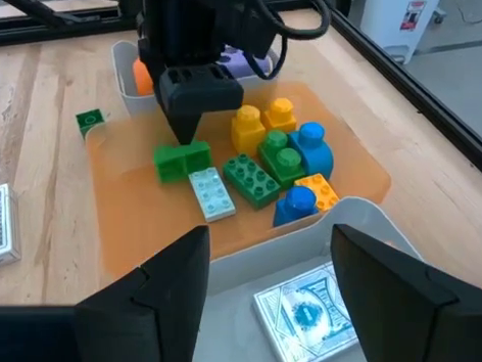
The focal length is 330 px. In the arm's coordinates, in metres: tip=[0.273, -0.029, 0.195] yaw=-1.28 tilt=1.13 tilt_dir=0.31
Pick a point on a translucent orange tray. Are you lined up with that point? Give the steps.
Translucent orange tray: pixel (130, 216)
Where the gripper would land if lowered straight down: below the image
Offset right in the image: about -0.130 m
Offset up in the image: about 0.152 m
Image right, in the arm's axes = (cos(yaw), sin(yaw)) = (cos(-1.28), sin(-1.28)) = (0.287, -0.958)
Image up, in the arm's axes = (-sin(yaw), cos(yaw)) = (0.958, 0.287)
Move = offset right * image right + offset up * image up = -0.130 * (0.287, -0.958) + 0.152 * (0.958, 0.287) = (0.108, 0.168) m
Goal = tip + move = (0.273, -0.029) + (0.108, 0.168) = (0.381, 0.139) m
Length of the move = sqrt(0.108^2 + 0.168^2) = 0.200 m
Lined up (within 0.02 m)? 0.200 >= 0.02, so no
